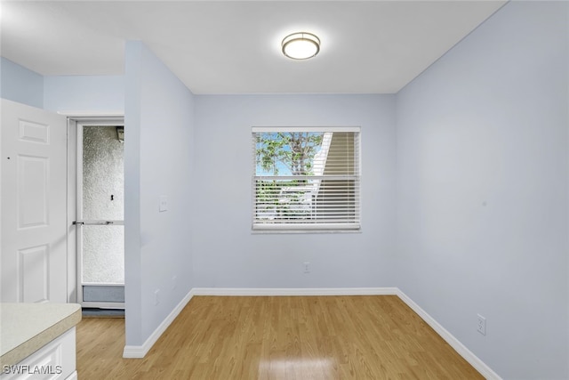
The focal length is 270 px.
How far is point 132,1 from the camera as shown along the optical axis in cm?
174

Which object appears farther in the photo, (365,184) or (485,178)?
(365,184)

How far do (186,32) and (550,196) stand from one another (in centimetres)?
265

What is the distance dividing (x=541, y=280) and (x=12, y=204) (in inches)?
154

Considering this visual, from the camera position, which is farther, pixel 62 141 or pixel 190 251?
pixel 190 251

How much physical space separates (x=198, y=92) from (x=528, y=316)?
12.1ft

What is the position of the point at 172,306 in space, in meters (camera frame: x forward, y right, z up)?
(2.78, -1.18, -1.22)

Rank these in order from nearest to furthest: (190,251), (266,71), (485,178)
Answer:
1. (485,178)
2. (266,71)
3. (190,251)

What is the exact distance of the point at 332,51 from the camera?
2.36 metres

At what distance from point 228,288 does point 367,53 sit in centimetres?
307

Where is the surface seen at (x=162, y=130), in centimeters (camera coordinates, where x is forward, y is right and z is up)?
(252, -116, 57)

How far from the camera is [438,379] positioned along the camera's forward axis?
188 cm

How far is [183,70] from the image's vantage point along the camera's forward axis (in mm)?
2730

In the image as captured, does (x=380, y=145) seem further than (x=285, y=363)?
Yes

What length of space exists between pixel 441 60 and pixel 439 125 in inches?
23.3

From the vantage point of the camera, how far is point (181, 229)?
3.05 metres

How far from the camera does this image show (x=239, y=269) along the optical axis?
11.2 ft

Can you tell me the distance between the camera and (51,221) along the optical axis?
2619 millimetres

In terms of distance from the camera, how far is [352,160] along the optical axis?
352 centimetres

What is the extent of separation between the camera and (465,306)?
214 centimetres

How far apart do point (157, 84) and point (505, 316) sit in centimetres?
327

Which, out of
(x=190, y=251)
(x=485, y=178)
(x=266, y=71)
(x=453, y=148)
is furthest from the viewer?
(x=190, y=251)

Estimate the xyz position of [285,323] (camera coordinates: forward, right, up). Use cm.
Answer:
(267, 1, -134)
